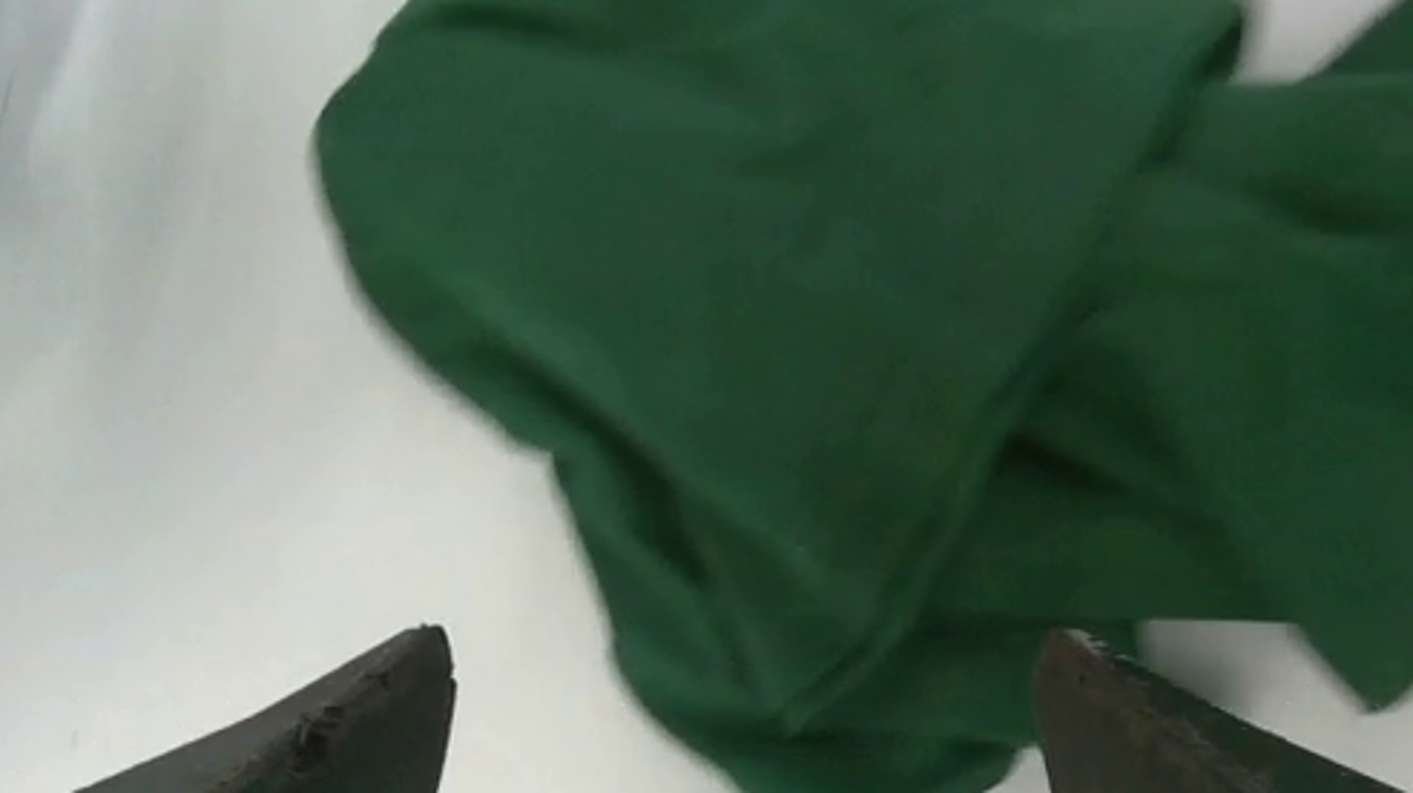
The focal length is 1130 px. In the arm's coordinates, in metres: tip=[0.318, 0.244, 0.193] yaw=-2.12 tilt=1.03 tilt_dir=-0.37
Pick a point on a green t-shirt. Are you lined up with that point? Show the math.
Green t-shirt: pixel (791, 265)
Spot straight below the gripper: (912, 656)
Gap right in the picture ≈ -0.023 m
Gap up in the picture ≈ 0.096 m
Picture right, in the arm's axes = (cos(yaw), sin(yaw)) = (cos(-2.12), sin(-2.12)) = (-0.522, -0.853)
Picture up, in the arm's axes = (-sin(yaw), cos(yaw)) = (0.853, -0.522)
Move = gap right · picture right + gap up · picture up = -0.023 · (-0.522, -0.853) + 0.096 · (0.853, -0.522) = (0.094, -0.030) m
Target = tip + move = (0.318, 0.244) + (0.094, -0.030) = (0.412, 0.214) m
Distance to move = √(0.094² + (-0.030)²) = 0.099 m
Lined up (within 0.02 m)? 0.099 ≥ 0.02, so no
